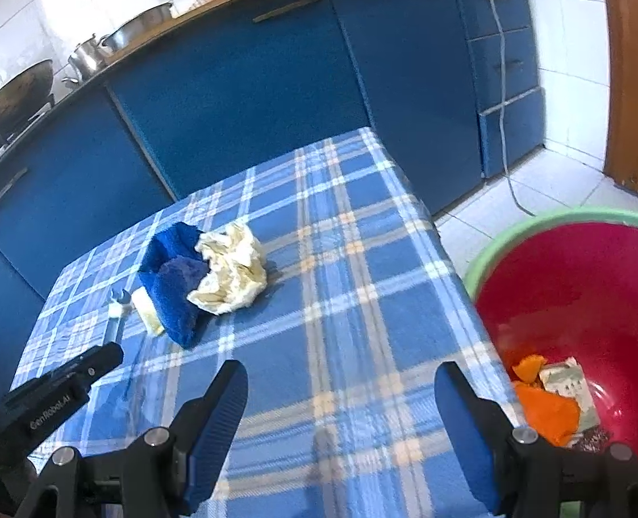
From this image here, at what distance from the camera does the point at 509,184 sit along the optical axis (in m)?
1.08

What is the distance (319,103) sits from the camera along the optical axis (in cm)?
70.1

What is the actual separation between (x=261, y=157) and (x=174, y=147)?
183 millimetres

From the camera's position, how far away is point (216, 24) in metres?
0.52

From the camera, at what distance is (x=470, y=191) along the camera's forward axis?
1.07m

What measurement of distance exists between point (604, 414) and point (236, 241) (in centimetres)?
45.1

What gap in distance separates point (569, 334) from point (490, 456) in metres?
0.36

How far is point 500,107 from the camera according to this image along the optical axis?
93.8 centimetres

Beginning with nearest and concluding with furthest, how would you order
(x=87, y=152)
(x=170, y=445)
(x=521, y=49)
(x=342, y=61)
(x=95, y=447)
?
(x=170, y=445) < (x=95, y=447) < (x=87, y=152) < (x=342, y=61) < (x=521, y=49)

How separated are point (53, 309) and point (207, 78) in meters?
0.48

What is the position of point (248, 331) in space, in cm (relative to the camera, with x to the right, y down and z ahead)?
(-5.0, 5.1, 24.0)

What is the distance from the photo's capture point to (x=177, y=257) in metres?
0.25

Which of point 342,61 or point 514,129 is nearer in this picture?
point 342,61

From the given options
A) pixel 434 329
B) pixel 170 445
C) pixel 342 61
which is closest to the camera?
pixel 170 445

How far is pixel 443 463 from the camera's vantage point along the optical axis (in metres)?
0.13

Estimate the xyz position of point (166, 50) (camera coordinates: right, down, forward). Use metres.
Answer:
(-0.279, -0.378, 0.505)

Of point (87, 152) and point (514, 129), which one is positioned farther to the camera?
point (514, 129)

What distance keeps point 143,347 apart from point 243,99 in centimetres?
52.4

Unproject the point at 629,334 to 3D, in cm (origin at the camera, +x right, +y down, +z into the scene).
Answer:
(32.8, 7.6, 25.4)

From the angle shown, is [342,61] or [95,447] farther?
[342,61]

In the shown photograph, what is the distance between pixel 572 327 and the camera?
0.31 m

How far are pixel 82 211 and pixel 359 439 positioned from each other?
0.66 meters

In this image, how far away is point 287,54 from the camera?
24.14 inches
